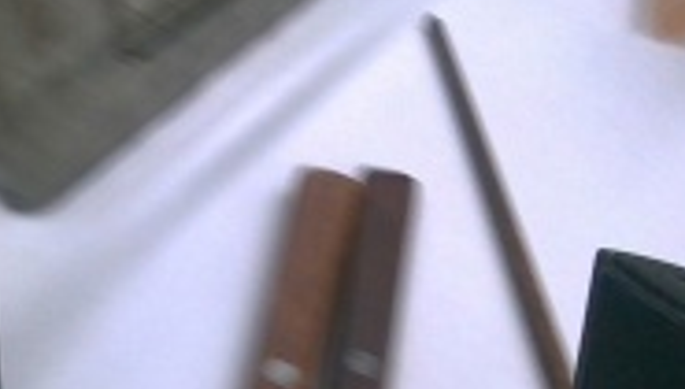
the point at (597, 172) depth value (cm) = 25
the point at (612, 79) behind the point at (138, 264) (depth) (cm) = 8
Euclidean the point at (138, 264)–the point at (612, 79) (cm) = 17
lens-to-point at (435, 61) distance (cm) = 27
